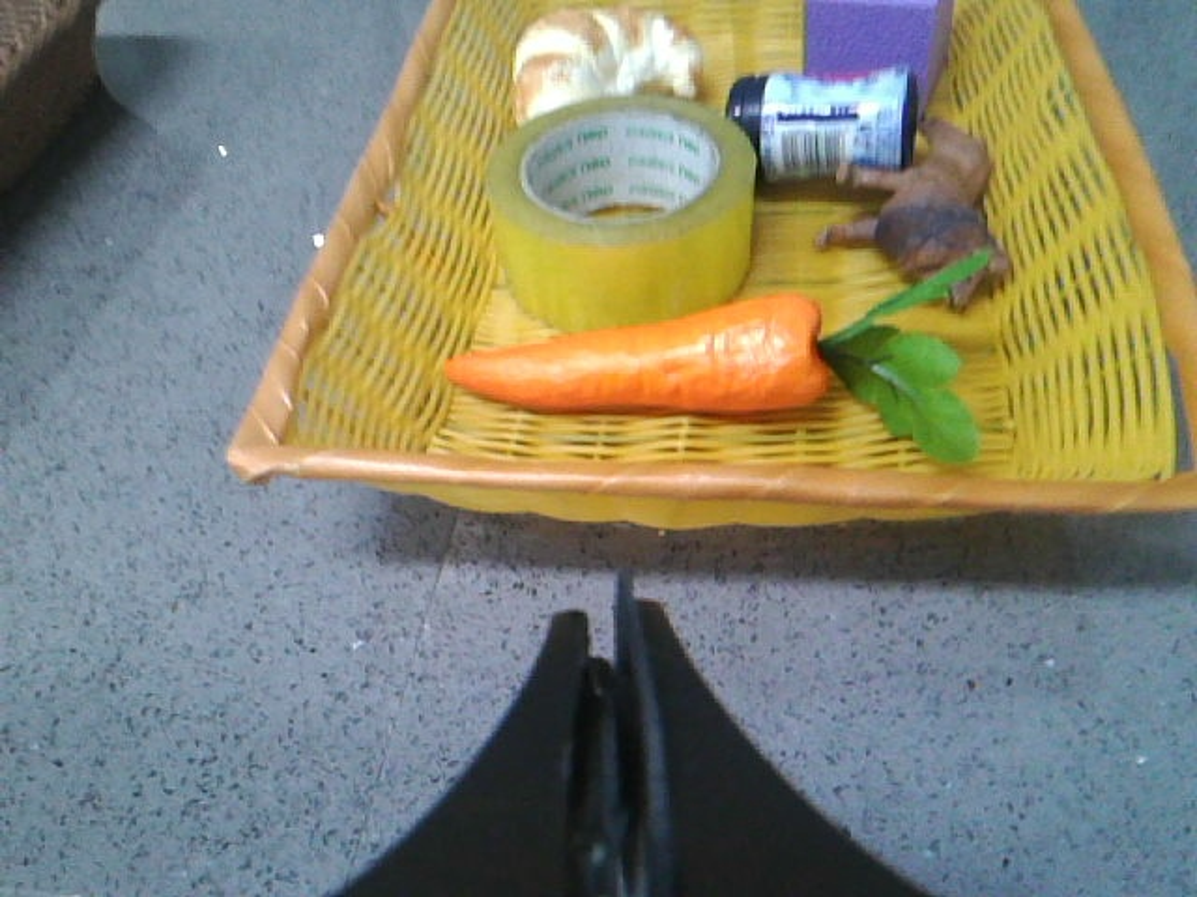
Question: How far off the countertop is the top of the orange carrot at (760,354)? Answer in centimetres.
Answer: 5.2

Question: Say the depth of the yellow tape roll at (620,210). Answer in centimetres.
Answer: 43.7

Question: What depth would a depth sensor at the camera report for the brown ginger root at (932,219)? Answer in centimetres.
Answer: 36.8

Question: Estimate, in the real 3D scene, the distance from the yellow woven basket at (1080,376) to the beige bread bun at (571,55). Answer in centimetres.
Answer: 27.1

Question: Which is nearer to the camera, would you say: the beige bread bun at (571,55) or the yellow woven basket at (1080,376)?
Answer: yellow woven basket

